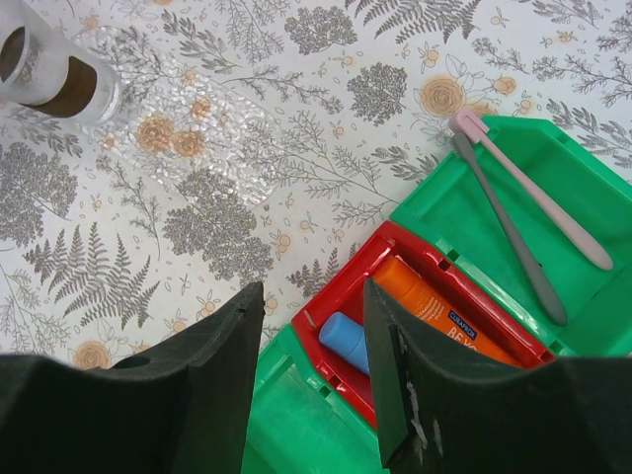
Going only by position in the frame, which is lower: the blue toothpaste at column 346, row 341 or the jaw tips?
The blue toothpaste at column 346, row 341

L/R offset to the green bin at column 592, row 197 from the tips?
8.1 inches to the right

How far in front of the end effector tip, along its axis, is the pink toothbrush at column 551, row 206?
5.5 inches

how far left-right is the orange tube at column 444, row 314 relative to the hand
4.0 inches to the right

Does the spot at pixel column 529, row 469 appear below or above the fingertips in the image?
Below

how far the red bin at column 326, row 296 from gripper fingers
6.8 inches

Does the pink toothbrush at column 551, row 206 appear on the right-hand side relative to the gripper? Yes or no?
Yes

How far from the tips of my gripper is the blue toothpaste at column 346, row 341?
6.0 inches

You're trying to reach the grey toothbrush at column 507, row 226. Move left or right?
Right

